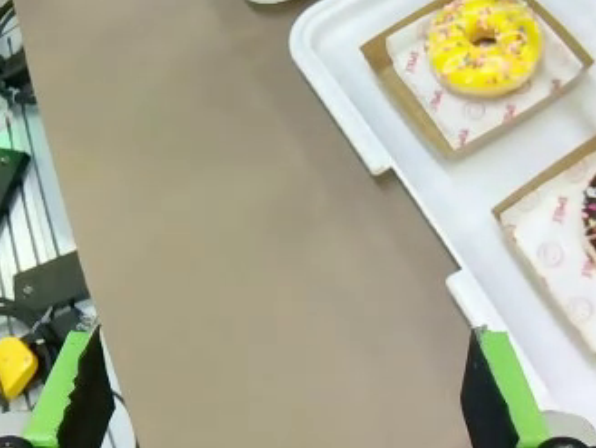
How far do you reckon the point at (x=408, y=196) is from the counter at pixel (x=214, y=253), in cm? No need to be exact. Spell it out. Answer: sixteen centimetres
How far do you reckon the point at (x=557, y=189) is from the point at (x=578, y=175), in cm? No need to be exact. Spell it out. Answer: two centimetres
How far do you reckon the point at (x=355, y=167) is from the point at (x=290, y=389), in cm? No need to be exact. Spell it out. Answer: eighteen centimetres
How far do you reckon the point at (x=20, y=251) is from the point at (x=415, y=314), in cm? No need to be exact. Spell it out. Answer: fifty-four centimetres
